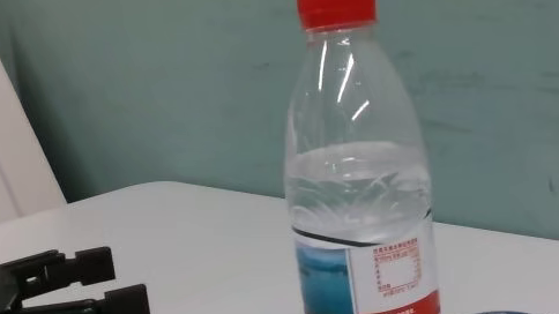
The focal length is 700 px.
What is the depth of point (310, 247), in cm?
29.7
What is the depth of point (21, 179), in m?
1.10
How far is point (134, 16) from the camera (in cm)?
94.2
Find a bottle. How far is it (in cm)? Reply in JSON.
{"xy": [356, 159], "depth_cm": 28.4}
